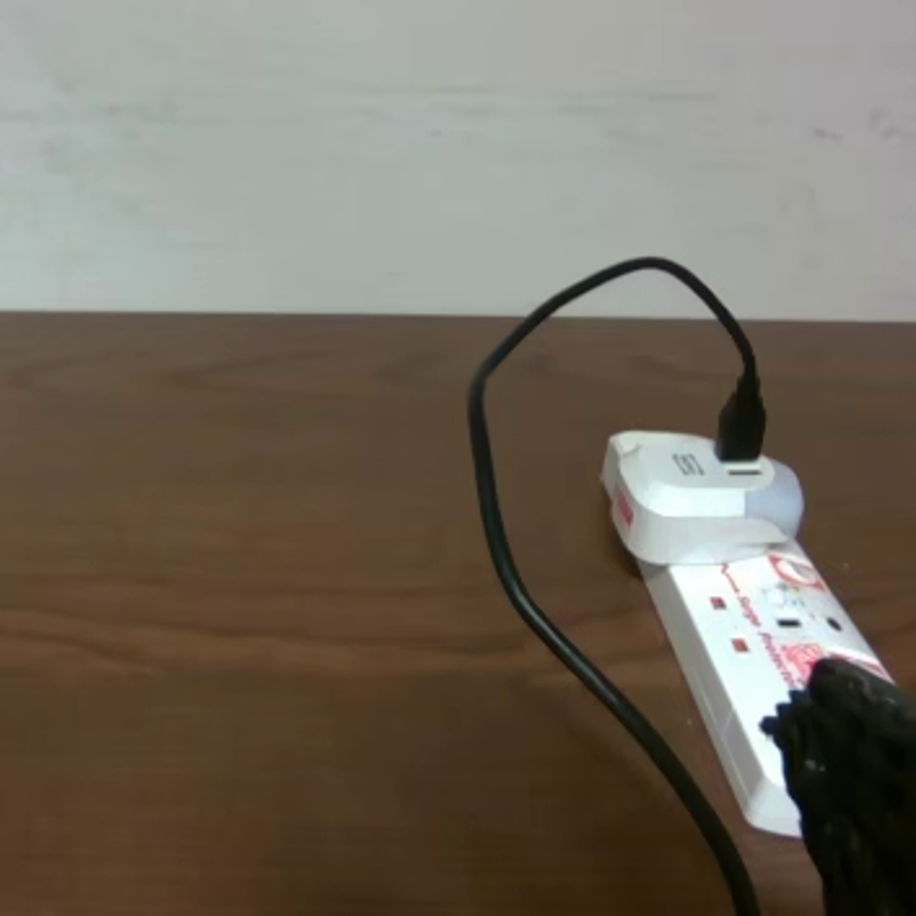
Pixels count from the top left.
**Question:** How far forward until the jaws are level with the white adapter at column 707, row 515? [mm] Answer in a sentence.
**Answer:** The approach depth from the fingertips to the white adapter at column 707, row 515 is about 217 millimetres.

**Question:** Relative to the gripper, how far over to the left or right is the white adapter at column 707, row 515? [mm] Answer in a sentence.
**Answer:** Measured sideways from the fingers, the position of the white adapter at column 707, row 515 is 138 millimetres to the right.

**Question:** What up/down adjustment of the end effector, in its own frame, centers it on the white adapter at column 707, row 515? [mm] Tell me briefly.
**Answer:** You'd move 90 millimetres down.

